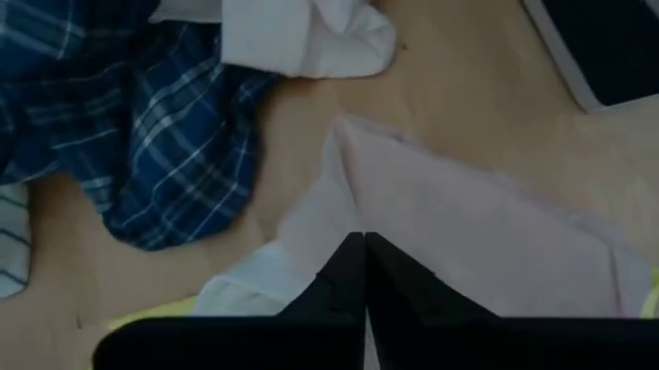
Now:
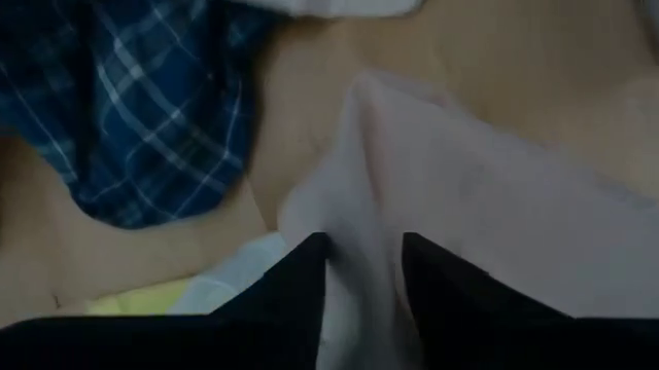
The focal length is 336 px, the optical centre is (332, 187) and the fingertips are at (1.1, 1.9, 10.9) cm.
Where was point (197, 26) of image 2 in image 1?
[214, 86]
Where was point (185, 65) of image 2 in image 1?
[204, 115]
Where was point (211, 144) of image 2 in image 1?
[222, 178]
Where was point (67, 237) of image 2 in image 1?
[94, 262]
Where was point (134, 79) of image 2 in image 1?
[164, 127]
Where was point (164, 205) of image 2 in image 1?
[182, 227]
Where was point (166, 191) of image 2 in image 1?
[185, 215]
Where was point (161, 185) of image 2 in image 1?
[181, 210]
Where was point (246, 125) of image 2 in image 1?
[251, 163]
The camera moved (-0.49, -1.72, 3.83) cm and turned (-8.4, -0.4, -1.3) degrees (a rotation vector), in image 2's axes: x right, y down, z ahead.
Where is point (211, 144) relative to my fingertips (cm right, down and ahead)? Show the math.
Same point in image 1: (222, 178)
Lens distortion: small
Without the rotation = (222, 178) rotated by (8.4, 0.4, 1.3) degrees = (224, 126)
Parallax in y = 126 - 144 = -18 px
Pixels from centre = 126 - 187 = -61 px
Depth = (focal length · move down - pixels from centre · move ahead) / parallax = (336 · (-1.72) - (-61) · 3.83) / (-18) = (-577.92 - (-233.63)) / (-18) = -344.29 / (-18) = 19.1 cm
Right of the camera = (x - centre x) · depth / focal length = (211 - 332) · 19.1 / 336 = -6.9 cm
Down from the camera = (y - centre y) · depth / focal length = (144 - 187) · 19.1 / 336 = -2.4 cm
From the fingertips = (right, down, depth) - fingertips = (-6.9, -2.4, 19.1) - (1.1, 1.9, 10.9) = (-8.0, -4.3, 8.2) cm
Would the fingertips close on that exact spot? no
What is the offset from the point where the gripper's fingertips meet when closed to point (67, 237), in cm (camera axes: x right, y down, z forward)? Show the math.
Same point in image 1: (94, 262)
Lens distortion: small
Without the rotation = (94, 262) rotated by (8.4, 0.4, 1.3) degrees = (101, 206)
Parallax in x = 101 - 67 = 34 px
Pixels from centre = 101 - 332 = -231 px
Depth = (focal length · move right - pixels from centre · move ahead) / parallax = (336 · (-0.49) - (-231) · 3.83) / 34 = (-164.64 - (-884.73)) / 34 = 720.09 / 34 = 21.2 cm
Right of the camera ≈ -17.0 cm
Down from the camera ≈ 3.3 cm
From the fingertips = (right, down, depth) - fingertips = (-17.0, 3.3, 21.2) - (1.1, 1.9, 10.9) = (-18.1, 1.4, 10.3) cm
Would the fingertips close on that exact spot? no
